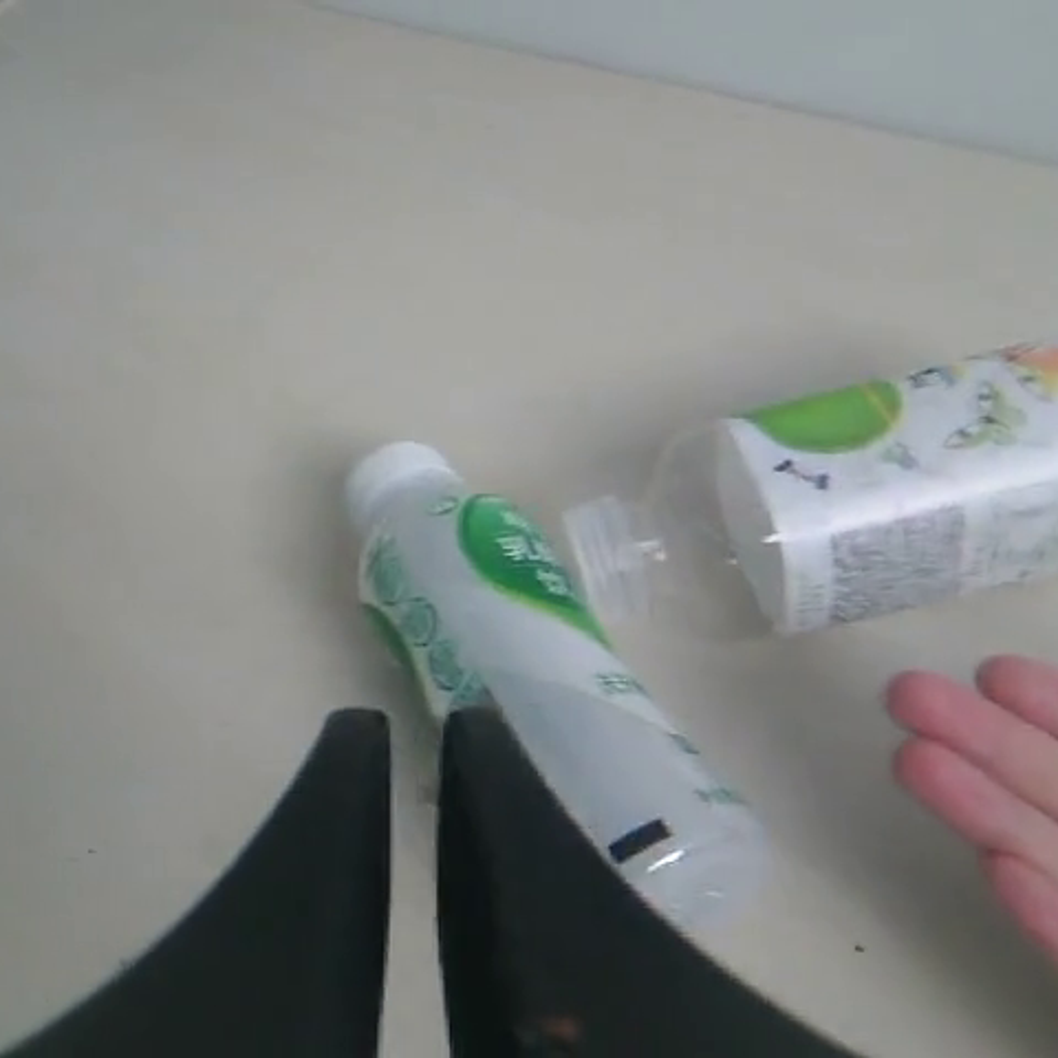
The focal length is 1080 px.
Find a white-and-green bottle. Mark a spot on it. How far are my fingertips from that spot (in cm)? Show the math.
Where the fingertips would meet: at (424, 791), depth ~ 12.0 cm
White-and-green bottle: at (470, 596), depth ~ 32.0 cm
Ahead = object depth - fingertip depth = 32.0 - 12.0 = 20.0 cm
Right of the fingertips ~ 1.6 cm
Down from the fingertips ~ -0.1 cm
Total distance = sqrt(ahead**2 + right**2 + down**2) = sqrt(20.0**2 + 1.6**2 + (-0.1)**2) = 20.1 cm
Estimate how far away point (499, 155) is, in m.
0.585
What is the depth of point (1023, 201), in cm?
47.6
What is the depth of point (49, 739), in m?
0.399
